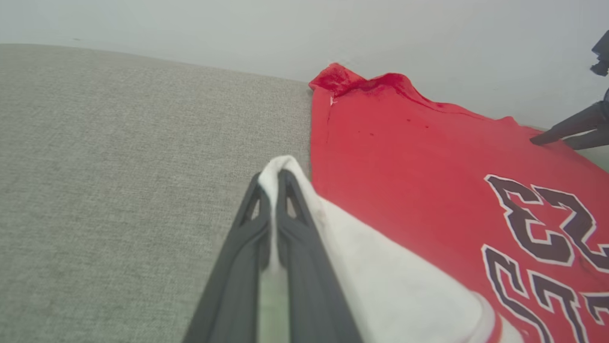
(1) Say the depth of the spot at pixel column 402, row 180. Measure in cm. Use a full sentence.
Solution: From where the picture was taken, the spot at pixel column 402, row 180 is about 23.3 cm away.
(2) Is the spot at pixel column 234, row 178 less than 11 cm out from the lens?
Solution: Nope
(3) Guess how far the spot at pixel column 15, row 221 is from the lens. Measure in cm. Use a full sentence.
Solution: The camera sees the spot at pixel column 15, row 221 at a depth of 14.4 cm.
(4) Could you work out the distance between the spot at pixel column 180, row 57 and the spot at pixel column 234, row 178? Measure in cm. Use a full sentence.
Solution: The Euclidean distance from the spot at pixel column 180, row 57 to the spot at pixel column 234, row 178 measures 39.9 cm.
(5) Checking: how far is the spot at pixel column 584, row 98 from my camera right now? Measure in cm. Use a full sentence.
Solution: Measured from the camera, the spot at pixel column 584, row 98 is 58.1 cm away.
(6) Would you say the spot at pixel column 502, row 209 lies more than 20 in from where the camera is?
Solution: Nope
